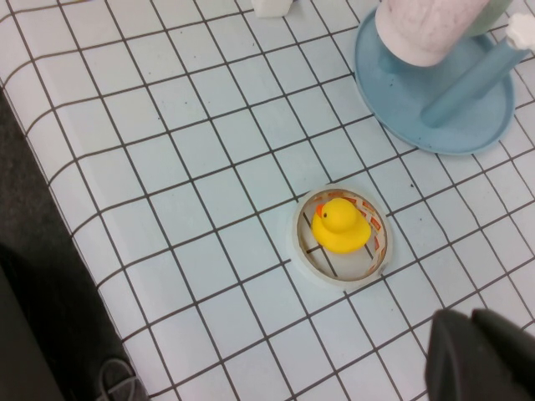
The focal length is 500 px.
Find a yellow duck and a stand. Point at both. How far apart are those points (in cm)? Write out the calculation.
Yellow duck: at (339, 226), depth ~ 41.0 cm
Stand: at (392, 101), depth ~ 50.7 cm
Offset in the image plane ~ 13.9 cm
Depth offset = 50.7 - 41.0 = 9.7 cm
Distance = sqrt(offset in the image plane**2 + depth offset**2) = sqrt(13.9**2 + 9.7**2) = 16.9 cm
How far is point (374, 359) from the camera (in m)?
0.417
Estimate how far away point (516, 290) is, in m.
0.474
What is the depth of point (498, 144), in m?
0.527
